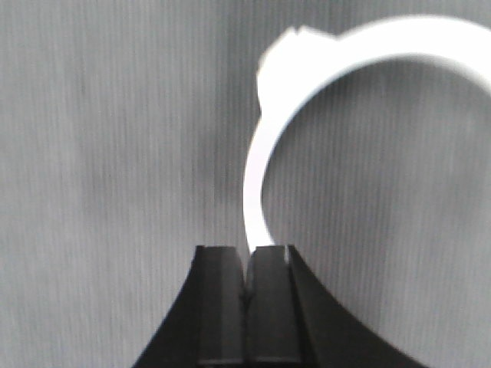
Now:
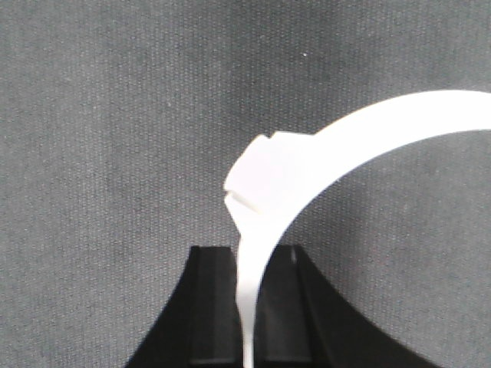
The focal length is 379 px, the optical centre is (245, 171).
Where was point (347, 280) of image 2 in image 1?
[383, 223]
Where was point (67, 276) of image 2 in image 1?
[32, 217]
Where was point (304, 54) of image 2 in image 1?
out of view
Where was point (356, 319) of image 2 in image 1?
on the gripper
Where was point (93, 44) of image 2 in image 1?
out of view
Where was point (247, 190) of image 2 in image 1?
moved
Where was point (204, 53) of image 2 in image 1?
out of view
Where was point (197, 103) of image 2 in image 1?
out of view
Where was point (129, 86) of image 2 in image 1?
out of view
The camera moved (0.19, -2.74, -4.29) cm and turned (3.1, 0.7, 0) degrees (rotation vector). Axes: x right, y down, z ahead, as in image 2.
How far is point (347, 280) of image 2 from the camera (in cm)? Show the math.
In image 1: (383, 223)
Lens distortion: small
Without the rotation = (383, 223) rotated by (-3.1, -0.7, 0) degrees = (379, 244)
Disparity in y = 244 - 280 = -36 px
Pixels from centre = 244 - 171 = 73 px
Depth = (focal length · move down - pixels from centre · move ahead) / disparity = (379 · (-2.74) - 73 · (-4.29)) / (-36) = (-1038.46 - (-313.17)) / (-36) = -725.29 / (-36) = 20.1 cm
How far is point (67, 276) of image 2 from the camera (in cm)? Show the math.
In image 1: (32, 217)
Lens distortion: small
Without the rotation = (32, 217) rotated by (-3.1, -0.7, 0) degrees = (24, 238)
Disparity in x = 24 - 67 = -43 px
Pixels from centre = 24 - 245 = -221 px
Depth = (focal length · move right - pixels from centre · move ahead) / disparity = (379 · 0.19 - (-221) · (-4.29)) / (-43) = (72.01 - 948.09) / (-43) = -876.08 / (-43) = 20.4 cm
